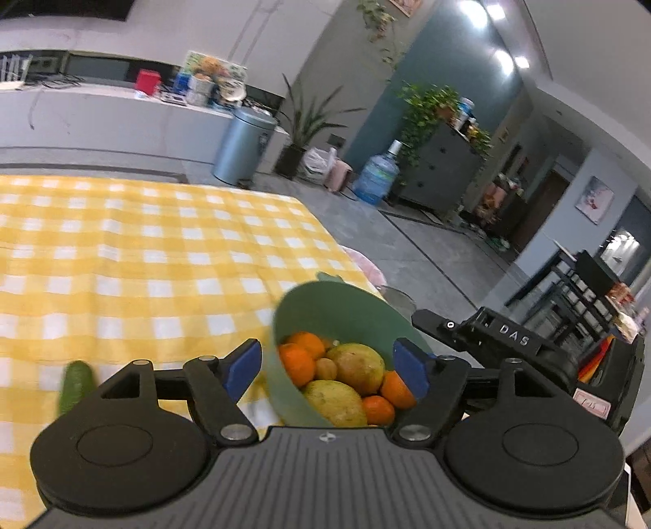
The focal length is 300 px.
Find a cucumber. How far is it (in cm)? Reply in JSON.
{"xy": [80, 383], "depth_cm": 15.9}
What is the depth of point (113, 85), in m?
1.154
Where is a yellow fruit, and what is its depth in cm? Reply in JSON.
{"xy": [360, 366], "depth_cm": 29.6}
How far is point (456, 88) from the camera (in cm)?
246.2
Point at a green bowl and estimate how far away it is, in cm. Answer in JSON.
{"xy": [330, 309], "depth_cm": 34.9}
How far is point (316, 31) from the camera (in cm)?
155.2
